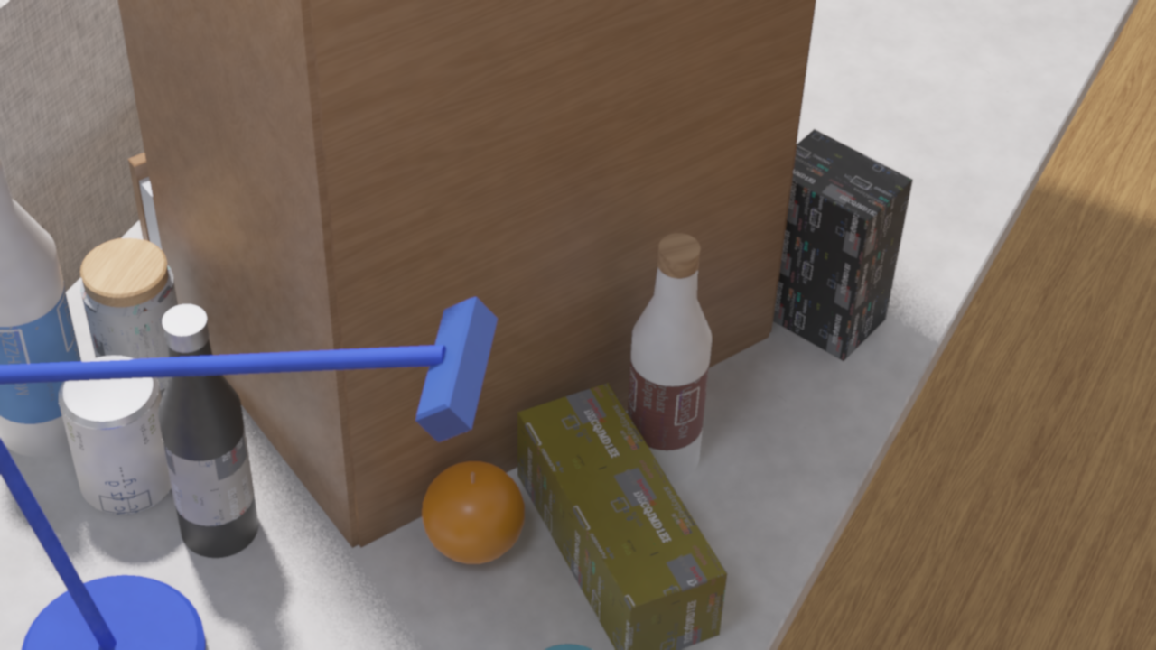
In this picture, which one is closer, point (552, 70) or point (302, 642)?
point (552, 70)

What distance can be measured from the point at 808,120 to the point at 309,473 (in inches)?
25.01

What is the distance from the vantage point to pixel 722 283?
1.60 meters

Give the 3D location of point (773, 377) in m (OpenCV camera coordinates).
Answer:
(0.164, 0.044, 1.664)

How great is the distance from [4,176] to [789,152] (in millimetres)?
587

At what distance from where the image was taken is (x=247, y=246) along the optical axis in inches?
56.61

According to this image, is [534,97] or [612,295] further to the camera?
[612,295]

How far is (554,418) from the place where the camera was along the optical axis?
4.997 ft

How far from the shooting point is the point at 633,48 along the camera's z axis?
1.35 metres

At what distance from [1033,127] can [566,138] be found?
2.261ft

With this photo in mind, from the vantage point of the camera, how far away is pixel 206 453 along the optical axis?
143.2cm

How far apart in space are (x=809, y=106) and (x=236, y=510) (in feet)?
2.38

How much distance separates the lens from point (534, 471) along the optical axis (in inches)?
60.37

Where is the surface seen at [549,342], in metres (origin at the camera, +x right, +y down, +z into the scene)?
(-0.022, 0.013, 1.509)

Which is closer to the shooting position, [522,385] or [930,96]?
[522,385]

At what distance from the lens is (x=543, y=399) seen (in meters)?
1.55

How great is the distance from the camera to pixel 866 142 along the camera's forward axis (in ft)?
6.16
